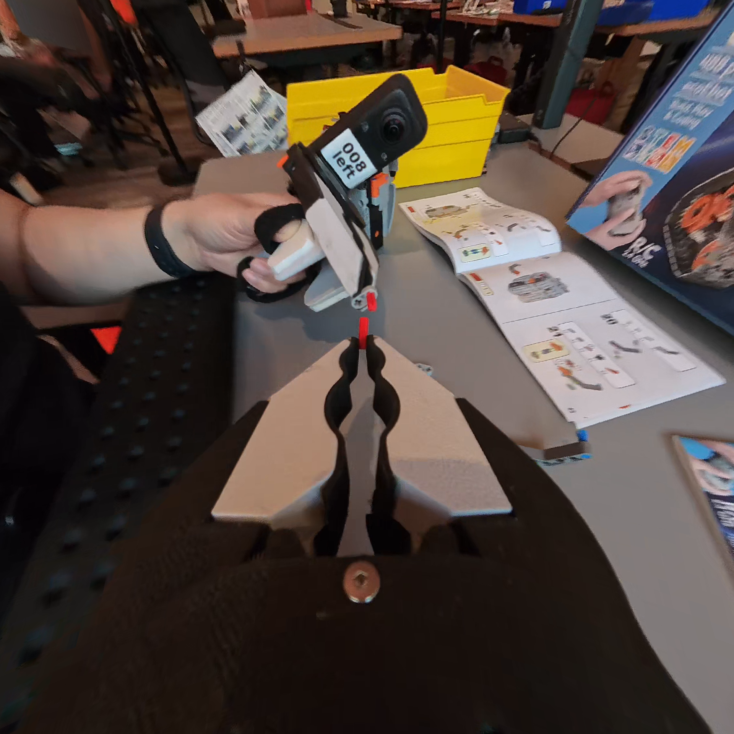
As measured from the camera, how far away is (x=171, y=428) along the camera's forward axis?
205 millimetres

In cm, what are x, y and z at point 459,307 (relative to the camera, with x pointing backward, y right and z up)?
(-29.7, 8.9, 5.8)

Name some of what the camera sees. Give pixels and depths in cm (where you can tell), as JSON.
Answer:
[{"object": "grey model", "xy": [381, 206], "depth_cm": 33.6}, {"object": "kit box", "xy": [683, 179], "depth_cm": 25.2}, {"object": "open instruction booklet", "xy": [556, 302], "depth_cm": 28.5}, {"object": "short red pin", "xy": [363, 333]}, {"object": "grey connector", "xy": [359, 302], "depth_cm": 17.3}]

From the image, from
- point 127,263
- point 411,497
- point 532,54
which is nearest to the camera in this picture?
point 411,497

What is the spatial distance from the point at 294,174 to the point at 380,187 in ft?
0.50

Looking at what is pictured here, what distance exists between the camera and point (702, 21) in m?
1.47

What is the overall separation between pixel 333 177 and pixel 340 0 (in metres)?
2.35

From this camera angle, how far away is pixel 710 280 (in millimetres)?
238

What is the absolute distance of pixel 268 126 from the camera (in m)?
1.35

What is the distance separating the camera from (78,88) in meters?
2.26

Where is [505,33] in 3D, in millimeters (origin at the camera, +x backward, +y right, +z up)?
(-2440, 1098, 2640)

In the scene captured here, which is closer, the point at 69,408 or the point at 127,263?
the point at 69,408

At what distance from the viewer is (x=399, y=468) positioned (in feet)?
0.24

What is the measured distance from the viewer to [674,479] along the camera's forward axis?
0.617ft

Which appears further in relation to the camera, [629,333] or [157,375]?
[629,333]

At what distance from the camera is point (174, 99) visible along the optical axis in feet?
12.30

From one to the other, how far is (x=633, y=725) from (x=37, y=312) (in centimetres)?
68.3

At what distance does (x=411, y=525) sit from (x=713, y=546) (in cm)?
20.9
